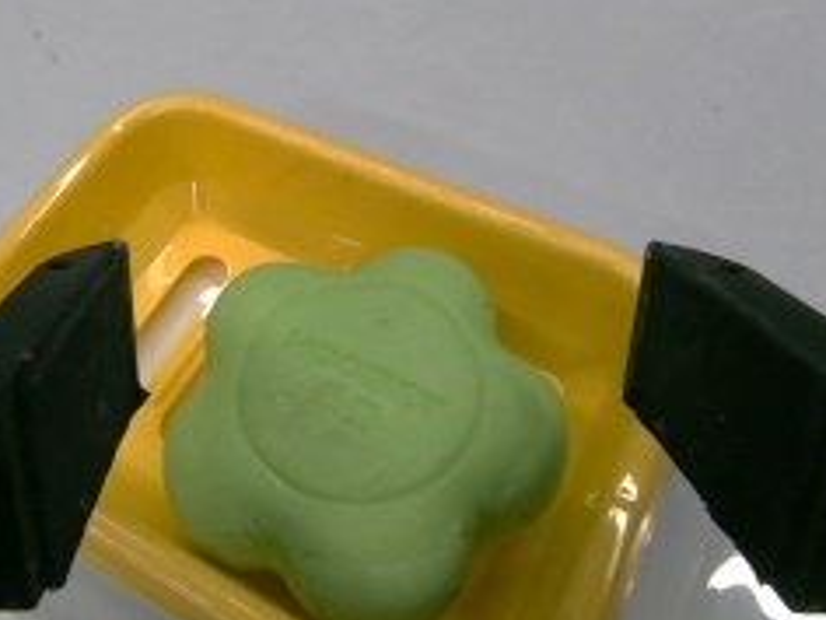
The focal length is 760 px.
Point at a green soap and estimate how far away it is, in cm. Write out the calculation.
Pixel: (365, 439)
Edges: (225, 563), (486, 294)
Size in the image = sqrt((486 - 225)**2 + (563 - 294)**2) = 375 px
Actual size ~ 6.0 cm
Depth = focal length * actual size / size in the image = 760 * 6.0 / 375 = 12.2 cm
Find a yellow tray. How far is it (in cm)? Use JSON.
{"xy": [222, 187], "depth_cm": 18.0}
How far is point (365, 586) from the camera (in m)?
0.106
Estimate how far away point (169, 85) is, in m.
0.226
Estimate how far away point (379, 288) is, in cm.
12.9
